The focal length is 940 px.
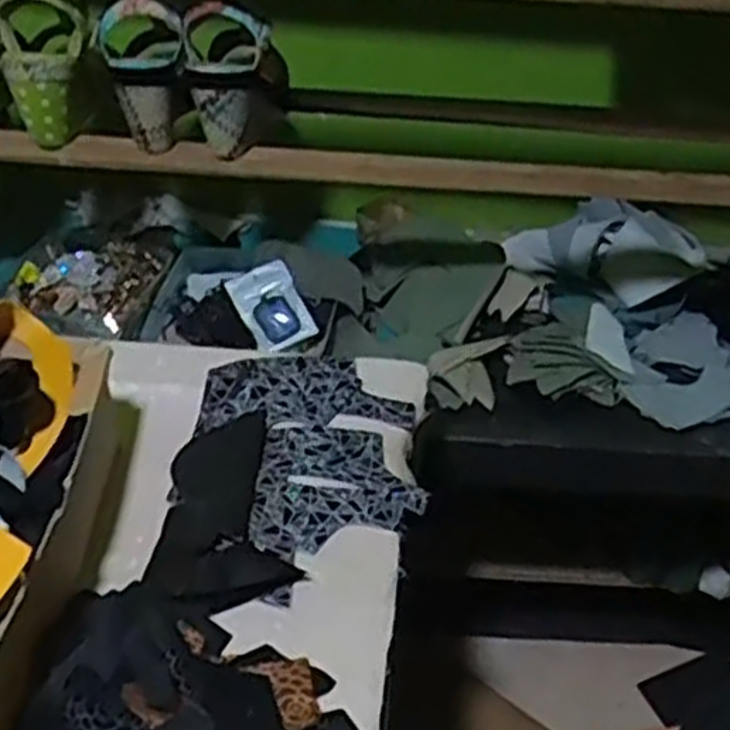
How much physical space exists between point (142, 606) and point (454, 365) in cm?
46.1

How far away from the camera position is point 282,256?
1050mm

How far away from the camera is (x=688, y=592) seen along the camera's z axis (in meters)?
1.32

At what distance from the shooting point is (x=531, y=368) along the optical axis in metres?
1.02

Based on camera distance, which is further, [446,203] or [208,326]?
[446,203]

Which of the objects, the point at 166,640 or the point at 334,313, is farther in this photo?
the point at 334,313

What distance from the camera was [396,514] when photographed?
0.74m

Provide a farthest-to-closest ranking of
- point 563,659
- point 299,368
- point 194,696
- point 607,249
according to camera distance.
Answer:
point 563,659 → point 607,249 → point 299,368 → point 194,696

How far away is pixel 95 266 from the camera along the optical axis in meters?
1.04

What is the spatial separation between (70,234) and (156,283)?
214 millimetres

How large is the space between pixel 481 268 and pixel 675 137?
0.28 meters

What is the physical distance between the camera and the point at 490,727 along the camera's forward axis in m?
1.26

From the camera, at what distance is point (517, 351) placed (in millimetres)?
1028

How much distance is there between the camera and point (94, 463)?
74.8 centimetres

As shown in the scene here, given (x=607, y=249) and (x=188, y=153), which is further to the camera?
(x=607, y=249)

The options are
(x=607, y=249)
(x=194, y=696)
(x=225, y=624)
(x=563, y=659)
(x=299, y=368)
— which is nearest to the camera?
(x=194, y=696)

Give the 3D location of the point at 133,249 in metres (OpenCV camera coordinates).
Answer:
(-0.263, -0.131, 1.096)

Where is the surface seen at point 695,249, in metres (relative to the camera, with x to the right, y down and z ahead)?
(0.434, -0.152, 1.210)

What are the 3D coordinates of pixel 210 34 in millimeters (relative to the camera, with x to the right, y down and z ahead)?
(-151, -324, 947)

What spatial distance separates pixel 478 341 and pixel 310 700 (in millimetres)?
537

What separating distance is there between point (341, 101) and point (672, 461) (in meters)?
0.54

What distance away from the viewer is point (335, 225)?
124.8 centimetres

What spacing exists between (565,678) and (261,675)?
91.9 cm
